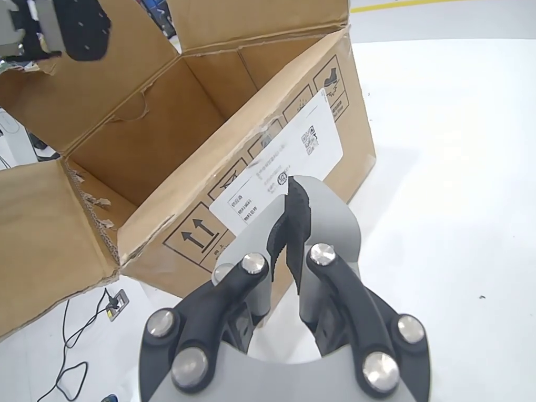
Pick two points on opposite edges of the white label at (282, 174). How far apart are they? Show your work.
Physical size ≈ 12.5 cm
Edges: (230, 230), (333, 121)
Size in pixels = √((333 - 230)² + (230 - 121)²) = 150 px
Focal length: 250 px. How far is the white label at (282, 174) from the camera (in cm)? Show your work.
Distance = focal length × physical size / size in pixels = 250 × 12.5 / 150 = 20.8 cm
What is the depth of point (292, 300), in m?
0.23
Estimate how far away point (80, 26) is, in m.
0.20
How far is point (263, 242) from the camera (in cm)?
9.8
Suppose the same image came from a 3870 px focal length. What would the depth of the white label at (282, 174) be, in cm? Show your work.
Distance = focal length × physical size / size in pixels = 3870 × 12.5 / 150 = 322.5 cm
